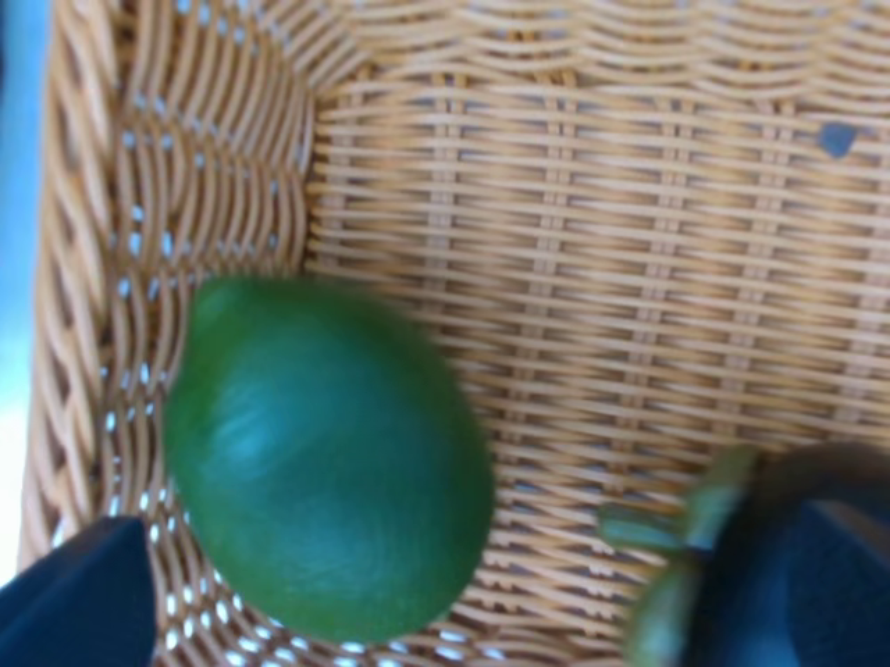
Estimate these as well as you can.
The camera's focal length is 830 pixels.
Question: Is the gripper going to be short of the green fruit at column 328, row 462 even after moving 0.01 m in the direction it points? (yes/no)
Answer: Yes.

Question: For alignment with the orange-tan basket at column 591, row 188, would you move the gripper left or right?
Answer: right

Question: Is the gripper going to be short of the orange-tan basket at column 591, row 188 even after moving 0.13 m in the direction it points? (yes/no)
Answer: No.

Question: how to center the jaws on the green fruit at column 328, row 462? left or right, up or down, how much
Report lengths in m.
Answer: 0.024 to the left / 0.000 up

